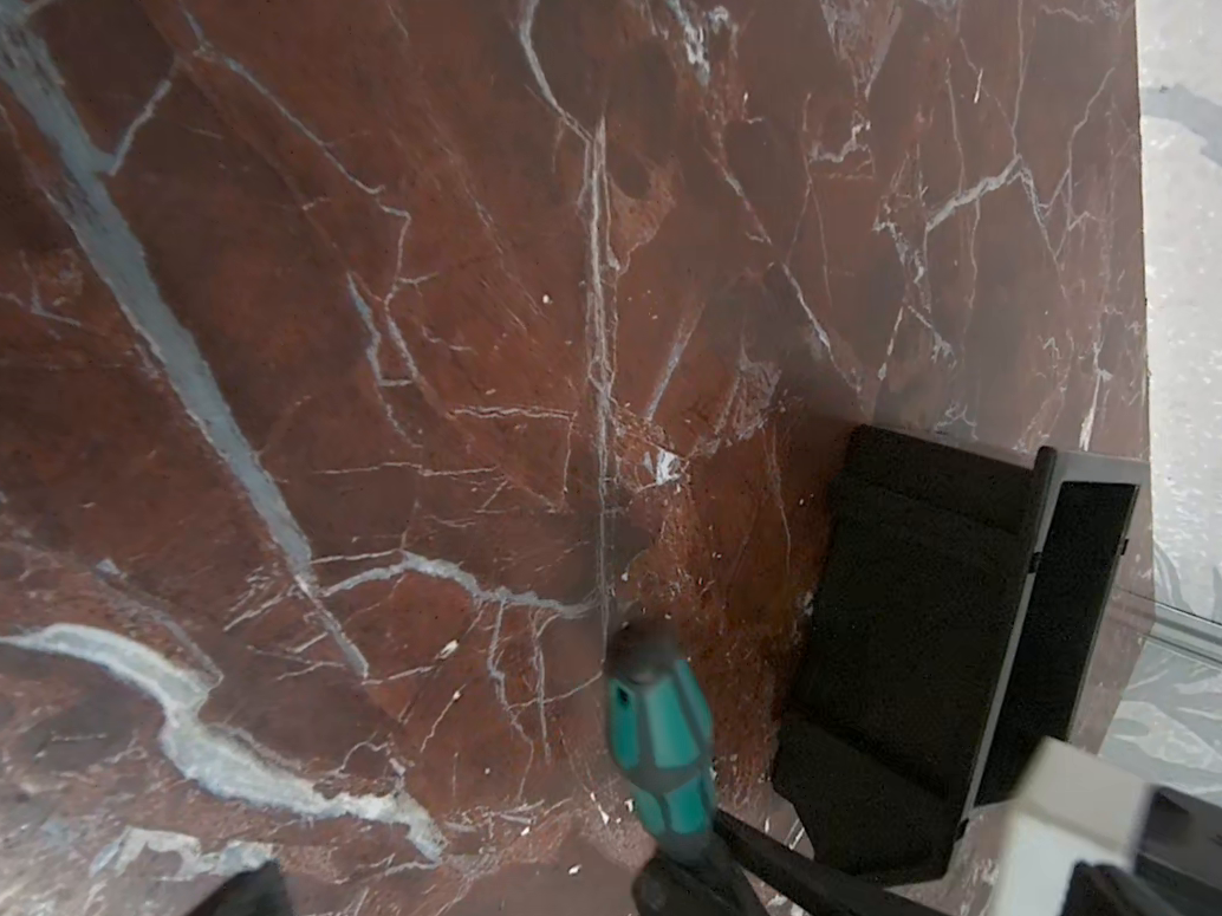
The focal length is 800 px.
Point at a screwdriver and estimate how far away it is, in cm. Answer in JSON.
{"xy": [657, 709], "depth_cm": 20.0}
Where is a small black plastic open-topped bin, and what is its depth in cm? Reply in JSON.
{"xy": [973, 546], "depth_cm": 27.2}
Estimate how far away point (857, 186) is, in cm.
27.7
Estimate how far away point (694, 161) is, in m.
0.218
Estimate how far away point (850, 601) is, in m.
0.312
